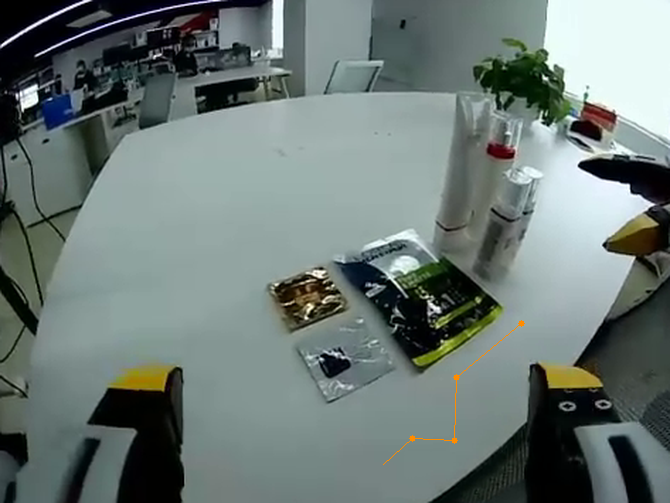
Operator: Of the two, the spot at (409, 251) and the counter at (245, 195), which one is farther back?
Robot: I'd go with the counter at (245, 195).
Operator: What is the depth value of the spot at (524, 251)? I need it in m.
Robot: I'd estimate 0.344 m.
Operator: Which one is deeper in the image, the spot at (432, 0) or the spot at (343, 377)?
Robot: I think the spot at (432, 0).
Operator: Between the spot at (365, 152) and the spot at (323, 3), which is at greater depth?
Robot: The spot at (323, 3), it's more distant.
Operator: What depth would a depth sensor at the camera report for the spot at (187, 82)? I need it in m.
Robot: It's about 2.085 m away.
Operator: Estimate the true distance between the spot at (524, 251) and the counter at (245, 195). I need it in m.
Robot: Best guess: 0.422 m.
